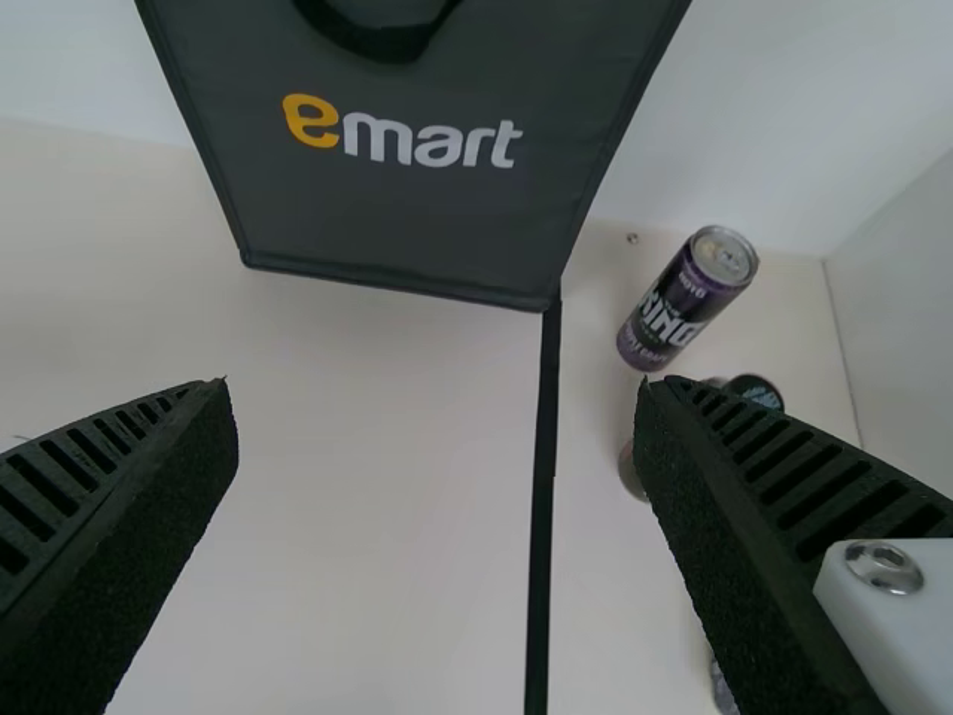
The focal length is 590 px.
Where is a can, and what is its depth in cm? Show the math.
Location: (685, 300)
Opposite edges: (660, 275), (707, 323)
Size in pixels = √((707 - 660)² + (323 - 275)²) = 67 px
Actual size ≈ 5.3 cm
Depth = focal length · actual size / size in pixels = 590 · 5.3 / 67 = 46.7 cm
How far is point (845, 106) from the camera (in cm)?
49.0
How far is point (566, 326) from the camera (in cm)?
56.8
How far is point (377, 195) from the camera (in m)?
0.432
